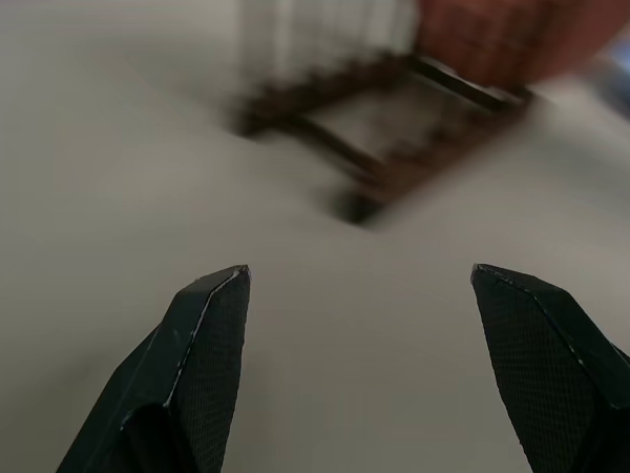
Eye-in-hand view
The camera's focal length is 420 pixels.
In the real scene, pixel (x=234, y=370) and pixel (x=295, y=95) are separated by 24.4 centimeters, point to point.
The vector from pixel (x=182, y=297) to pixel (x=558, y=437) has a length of 6.9 centimeters.
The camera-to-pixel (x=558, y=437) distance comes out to 6.7 centimeters.
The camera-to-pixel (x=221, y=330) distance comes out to 7.9 centimeters.
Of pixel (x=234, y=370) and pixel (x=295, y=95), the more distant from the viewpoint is pixel (x=295, y=95).
